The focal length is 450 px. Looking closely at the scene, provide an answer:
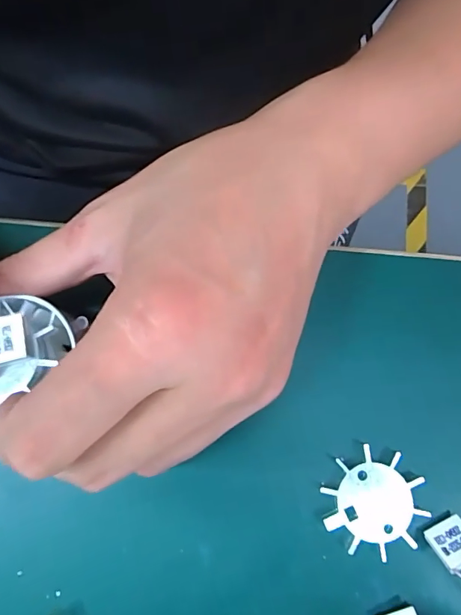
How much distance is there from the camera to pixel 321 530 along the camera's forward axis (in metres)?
0.175

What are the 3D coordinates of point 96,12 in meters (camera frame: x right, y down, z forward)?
(-0.072, -0.157, 0.237)

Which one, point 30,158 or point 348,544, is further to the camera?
point 30,158

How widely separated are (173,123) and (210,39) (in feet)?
0.196

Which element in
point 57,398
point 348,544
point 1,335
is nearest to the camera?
point 57,398

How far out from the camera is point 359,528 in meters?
0.171

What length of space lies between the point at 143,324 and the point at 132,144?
0.781 feet

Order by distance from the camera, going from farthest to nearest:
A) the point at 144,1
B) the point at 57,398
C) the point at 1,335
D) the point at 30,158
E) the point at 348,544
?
the point at 30,158 → the point at 144,1 → the point at 348,544 → the point at 1,335 → the point at 57,398

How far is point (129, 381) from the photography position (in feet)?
0.370

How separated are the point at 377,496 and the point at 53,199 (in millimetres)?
316

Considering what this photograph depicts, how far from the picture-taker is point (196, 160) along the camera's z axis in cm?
13.9

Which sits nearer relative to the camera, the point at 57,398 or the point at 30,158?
the point at 57,398

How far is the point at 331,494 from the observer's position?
0.572 feet

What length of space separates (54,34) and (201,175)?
0.601ft

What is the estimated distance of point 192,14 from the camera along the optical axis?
237mm

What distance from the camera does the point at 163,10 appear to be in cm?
23.7

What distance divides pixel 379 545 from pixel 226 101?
0.251 metres

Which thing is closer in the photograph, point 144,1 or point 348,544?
point 348,544

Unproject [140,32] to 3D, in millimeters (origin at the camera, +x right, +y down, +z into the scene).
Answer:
(-50, -153, 248)

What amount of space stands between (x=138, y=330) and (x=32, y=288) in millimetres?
68

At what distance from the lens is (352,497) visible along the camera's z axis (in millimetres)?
174

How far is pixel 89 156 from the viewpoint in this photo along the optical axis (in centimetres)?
33.0

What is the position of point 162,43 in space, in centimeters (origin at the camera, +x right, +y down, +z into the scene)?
(-3.9, -15.0, 25.2)
